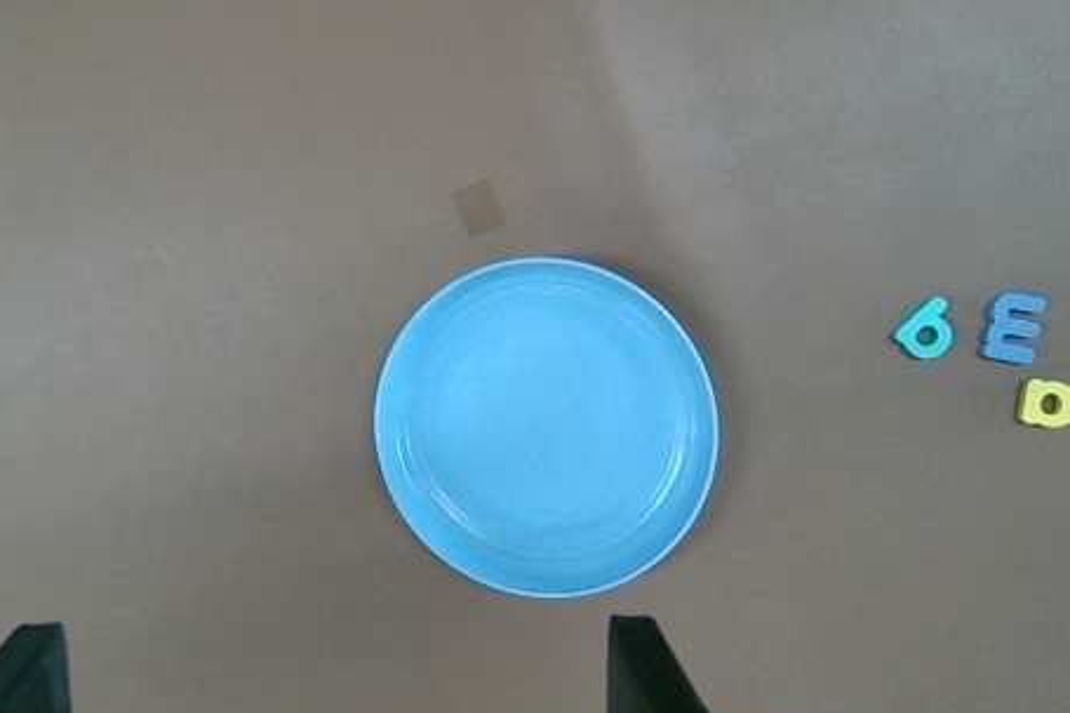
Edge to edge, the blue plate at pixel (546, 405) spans 197 mm.
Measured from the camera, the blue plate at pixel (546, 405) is 544 mm away.
